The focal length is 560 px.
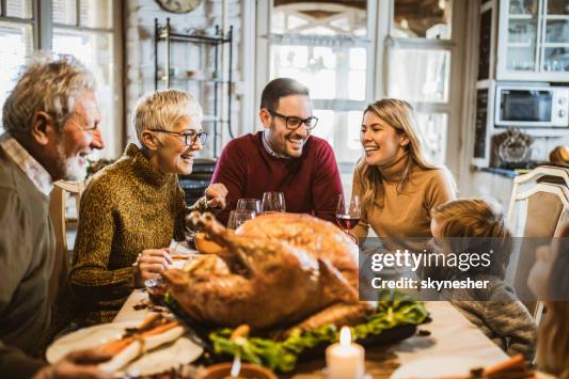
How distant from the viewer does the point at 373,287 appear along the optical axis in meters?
1.42

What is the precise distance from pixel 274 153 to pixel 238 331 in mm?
1770

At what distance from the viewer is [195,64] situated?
15.4 feet

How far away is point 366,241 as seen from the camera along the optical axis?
248 centimetres

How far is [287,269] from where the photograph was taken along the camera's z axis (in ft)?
3.53

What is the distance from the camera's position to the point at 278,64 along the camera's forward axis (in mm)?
4931

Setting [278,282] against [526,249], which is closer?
[278,282]

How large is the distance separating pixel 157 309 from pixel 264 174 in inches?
54.5

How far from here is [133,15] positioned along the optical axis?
4529mm

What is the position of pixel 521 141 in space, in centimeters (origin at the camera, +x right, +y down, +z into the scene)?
(199, -40, 469)

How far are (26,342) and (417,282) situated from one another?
3.60 feet

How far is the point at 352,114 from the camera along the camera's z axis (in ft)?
16.6

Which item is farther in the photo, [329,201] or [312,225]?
[329,201]

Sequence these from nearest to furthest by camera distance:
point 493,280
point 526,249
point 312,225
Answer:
point 312,225, point 493,280, point 526,249

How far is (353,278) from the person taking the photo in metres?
1.20

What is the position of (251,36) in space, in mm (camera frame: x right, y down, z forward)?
(-280, -1294, 4803)

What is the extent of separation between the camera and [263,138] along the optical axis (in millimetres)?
2861

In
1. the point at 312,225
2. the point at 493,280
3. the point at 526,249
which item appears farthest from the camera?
the point at 526,249

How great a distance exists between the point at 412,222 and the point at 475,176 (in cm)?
280

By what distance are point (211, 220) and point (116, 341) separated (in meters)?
0.30

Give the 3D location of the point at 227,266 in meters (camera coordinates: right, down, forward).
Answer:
(-0.11, 0.16, 1.15)

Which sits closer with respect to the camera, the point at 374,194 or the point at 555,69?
the point at 374,194

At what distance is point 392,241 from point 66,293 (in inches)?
51.6
